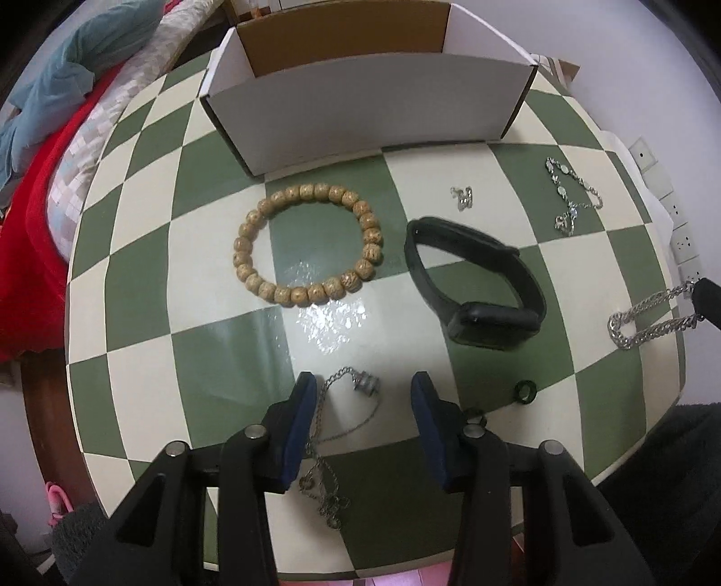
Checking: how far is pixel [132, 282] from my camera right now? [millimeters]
146 millimeters
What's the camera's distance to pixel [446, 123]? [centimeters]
13.9 centimeters
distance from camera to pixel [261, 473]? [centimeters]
6.4 centimeters
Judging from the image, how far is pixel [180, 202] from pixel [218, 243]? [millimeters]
58 millimeters
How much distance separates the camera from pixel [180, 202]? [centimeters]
15.6 centimeters
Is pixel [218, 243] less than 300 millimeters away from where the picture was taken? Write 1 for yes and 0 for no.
1
